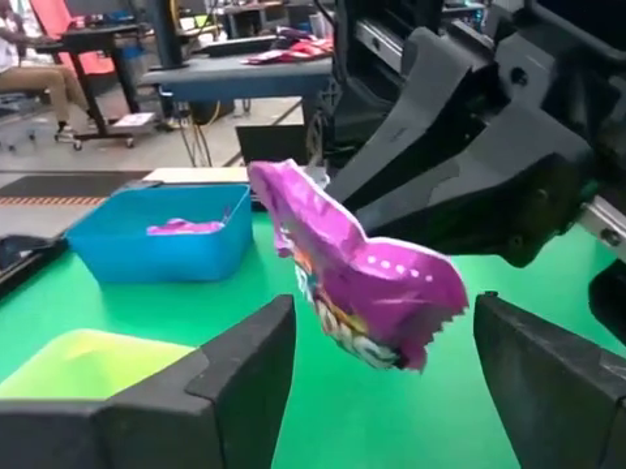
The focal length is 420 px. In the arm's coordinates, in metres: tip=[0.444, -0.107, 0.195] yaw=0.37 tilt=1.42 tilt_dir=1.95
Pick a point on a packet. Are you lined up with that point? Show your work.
Packet: pixel (357, 287)
Where the gripper would land, going straight down: (386, 312)
Error right in the image: about -0.007 m
Error up in the image: about -0.011 m (as if seen from straight overhead; perspective puts the point's pixel above the landing spot)
Image right, in the arm's axes = (cos(yaw), sin(yaw)) = (cos(0.37), sin(0.37)) = (0.932, 0.362)
Image up, in the arm's axes = (-sin(yaw), cos(yaw)) = (-0.362, 0.932)
Move = error right * image right + error up * image up = -0.007 * (0.932, 0.362) + (-0.011) * (-0.362, 0.932) = (-0.003, -0.013) m
New position = tip + move = (0.444, -0.107) + (-0.003, -0.013) = (0.441, -0.120) m
Length of the move = sqrt((-0.003)^2 + (-0.013)^2) = 0.013 m
Lined up (within 0.02 m)? 0.013 < 0.02, so yes
